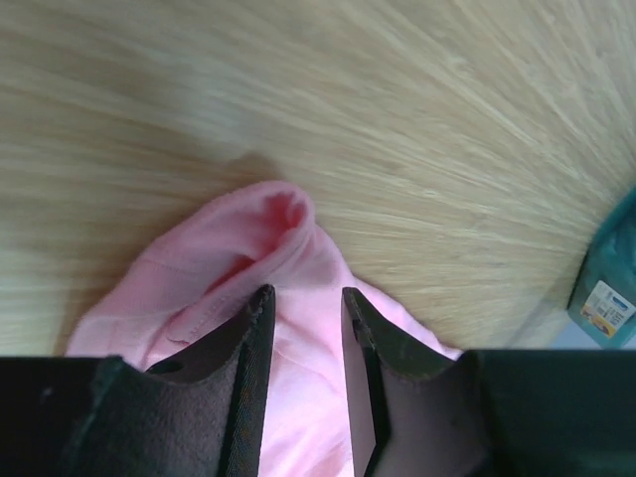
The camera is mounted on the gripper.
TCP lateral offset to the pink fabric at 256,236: 0.7 inches to the left.
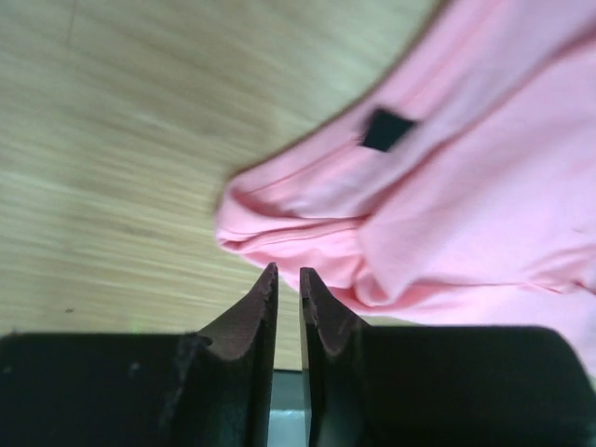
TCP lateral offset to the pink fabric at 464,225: 3.6 inches to the right.
